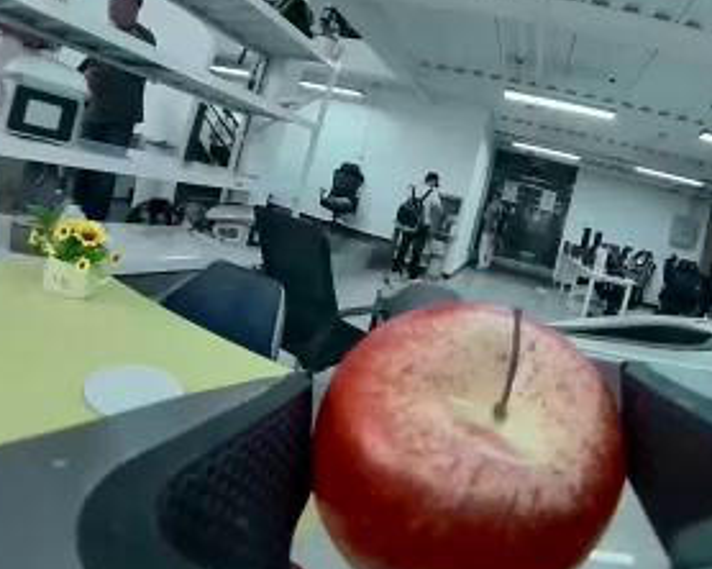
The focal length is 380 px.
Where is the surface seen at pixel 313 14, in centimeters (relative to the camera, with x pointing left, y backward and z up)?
(40.9, -243.9, 193.2)

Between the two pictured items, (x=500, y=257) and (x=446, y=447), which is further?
(x=500, y=257)

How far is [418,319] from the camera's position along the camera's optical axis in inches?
4.24

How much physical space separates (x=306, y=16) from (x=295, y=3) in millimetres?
107

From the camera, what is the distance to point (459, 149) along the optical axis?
4895 mm

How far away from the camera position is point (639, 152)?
13.845 ft

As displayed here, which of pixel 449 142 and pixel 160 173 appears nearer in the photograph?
pixel 160 173

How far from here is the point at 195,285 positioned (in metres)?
1.288

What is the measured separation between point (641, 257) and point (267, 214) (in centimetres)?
484.8

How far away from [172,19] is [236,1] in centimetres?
311.3

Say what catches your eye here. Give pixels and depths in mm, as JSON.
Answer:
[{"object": "apple", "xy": [467, 454], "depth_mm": 86}]

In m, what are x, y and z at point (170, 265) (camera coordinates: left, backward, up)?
(0.832, -1.756, 0.061)

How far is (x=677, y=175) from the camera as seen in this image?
13.267ft

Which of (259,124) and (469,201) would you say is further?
(469,201)

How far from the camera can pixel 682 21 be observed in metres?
1.626

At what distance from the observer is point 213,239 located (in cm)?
231.2

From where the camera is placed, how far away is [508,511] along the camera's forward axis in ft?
0.261

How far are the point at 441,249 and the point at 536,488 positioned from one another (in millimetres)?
5388
